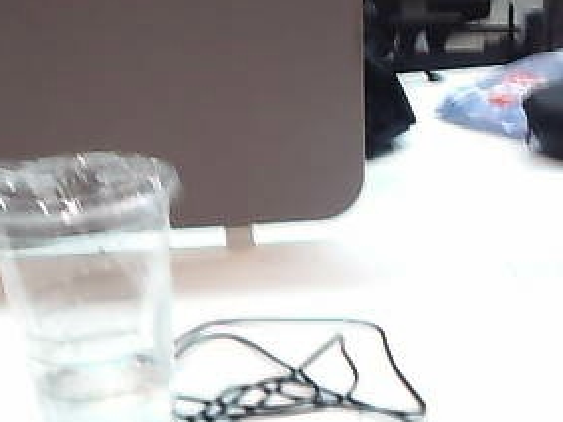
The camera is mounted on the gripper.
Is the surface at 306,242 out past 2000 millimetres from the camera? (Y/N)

N

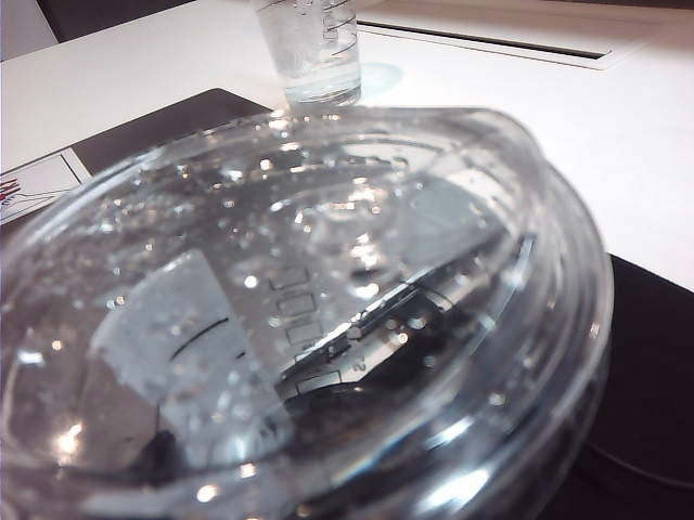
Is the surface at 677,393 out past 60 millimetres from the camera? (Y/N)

Y

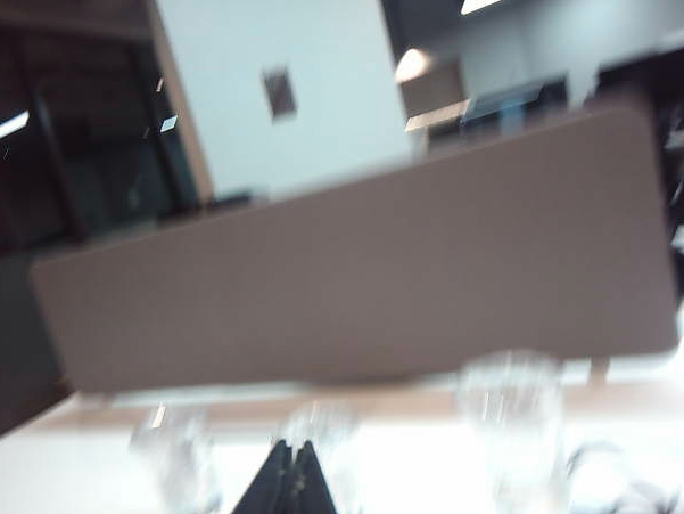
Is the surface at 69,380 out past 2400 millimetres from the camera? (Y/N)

N

